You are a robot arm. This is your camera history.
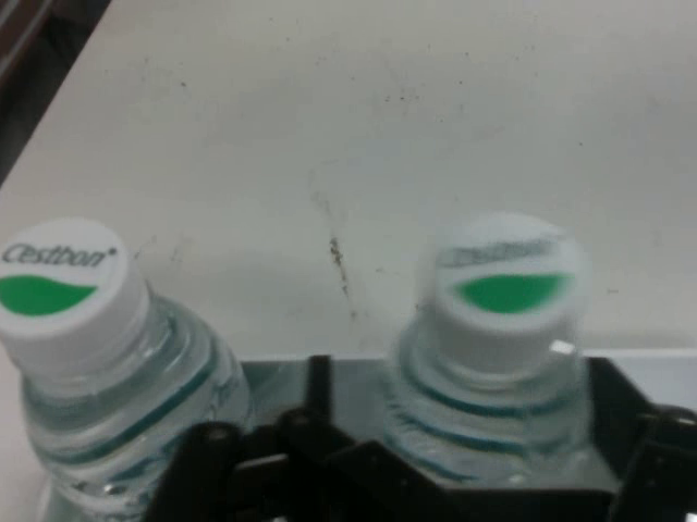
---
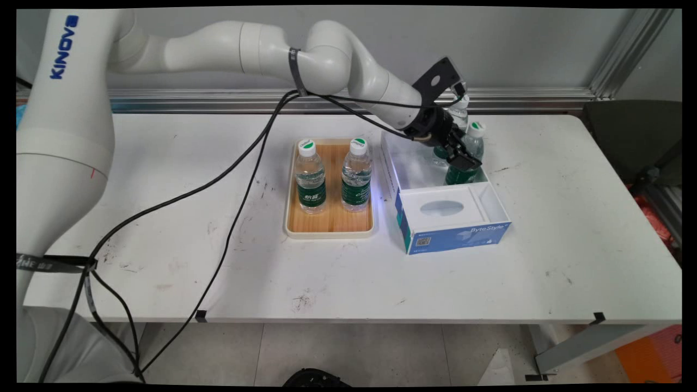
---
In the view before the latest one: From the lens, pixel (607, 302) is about 34.8 cm away.
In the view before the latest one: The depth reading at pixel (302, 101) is 45.1 cm.
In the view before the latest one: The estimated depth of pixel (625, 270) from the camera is 35.9 cm.
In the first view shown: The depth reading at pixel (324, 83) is 46.1 cm.
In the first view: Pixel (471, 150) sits 41.8 cm from the camera.
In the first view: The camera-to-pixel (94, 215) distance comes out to 39.7 cm.
